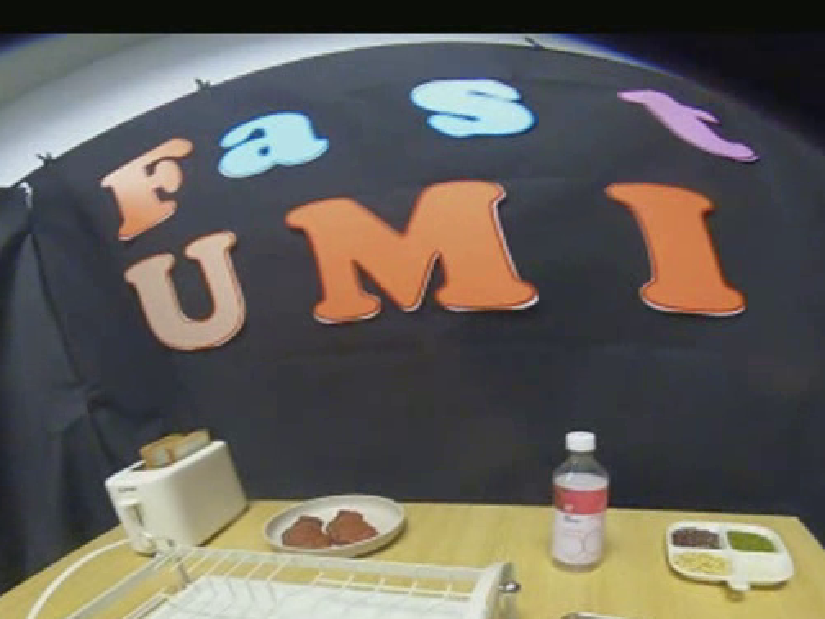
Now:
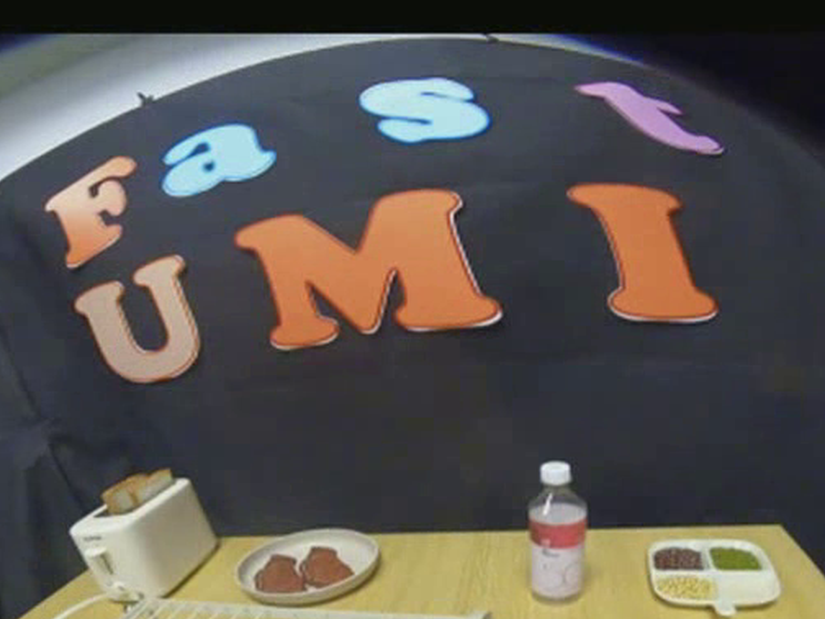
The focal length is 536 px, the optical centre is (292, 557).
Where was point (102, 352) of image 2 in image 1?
[148, 320]
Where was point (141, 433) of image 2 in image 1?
[180, 399]
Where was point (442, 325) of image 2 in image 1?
[480, 306]
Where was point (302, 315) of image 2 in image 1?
[346, 291]
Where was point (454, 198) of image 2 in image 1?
[497, 190]
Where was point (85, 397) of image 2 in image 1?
[127, 363]
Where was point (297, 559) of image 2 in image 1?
[324, 520]
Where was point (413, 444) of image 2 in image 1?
[445, 420]
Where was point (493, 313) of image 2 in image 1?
[529, 298]
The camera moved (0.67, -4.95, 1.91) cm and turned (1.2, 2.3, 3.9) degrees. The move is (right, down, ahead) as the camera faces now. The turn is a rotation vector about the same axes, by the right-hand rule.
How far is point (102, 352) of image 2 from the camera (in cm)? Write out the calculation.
Match in image 1: (148, 320)
Lens distortion: too large to triangulate
Estimated depth ≈ 104.6 cm
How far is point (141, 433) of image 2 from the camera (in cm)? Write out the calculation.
Match in image 1: (180, 399)
Lens distortion: too large to triangulate
Estimated depth ≈ 114.0 cm
